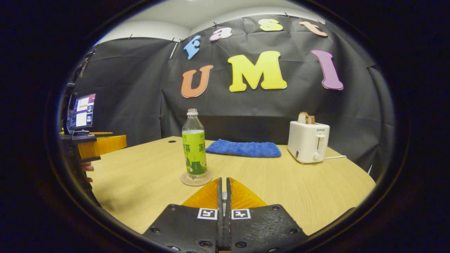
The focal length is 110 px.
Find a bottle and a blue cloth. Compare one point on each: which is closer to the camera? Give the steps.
Bottle: pixel (192, 130), depth ≈ 24.9 cm
Blue cloth: pixel (252, 149), depth ≈ 49.9 cm
Depths: 24.9 < 49.9
Answer: bottle
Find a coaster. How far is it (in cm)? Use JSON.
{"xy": [191, 182], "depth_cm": 25.8}
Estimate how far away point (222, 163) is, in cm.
39.4
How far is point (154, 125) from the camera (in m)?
0.907
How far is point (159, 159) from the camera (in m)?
0.395
